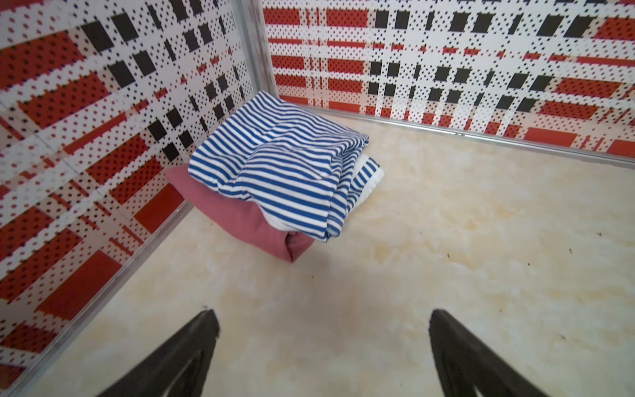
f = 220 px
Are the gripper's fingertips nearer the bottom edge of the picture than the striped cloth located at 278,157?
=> Yes.
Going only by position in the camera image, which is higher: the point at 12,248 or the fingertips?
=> The point at 12,248.
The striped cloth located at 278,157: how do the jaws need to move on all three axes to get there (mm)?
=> 42 millimetres to the left; 14 millimetres up; 172 millimetres forward.
